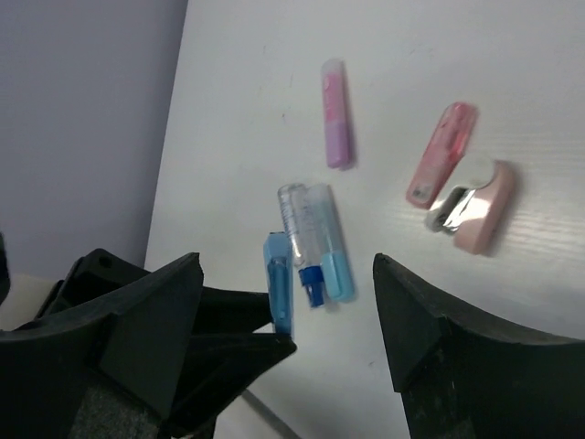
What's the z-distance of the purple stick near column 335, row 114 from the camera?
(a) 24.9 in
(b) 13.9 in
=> b
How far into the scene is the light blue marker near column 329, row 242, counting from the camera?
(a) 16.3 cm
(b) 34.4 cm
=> b
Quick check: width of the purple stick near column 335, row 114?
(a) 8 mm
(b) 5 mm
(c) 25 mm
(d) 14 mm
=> c
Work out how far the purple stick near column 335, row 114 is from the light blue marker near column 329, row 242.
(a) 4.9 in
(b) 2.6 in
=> a
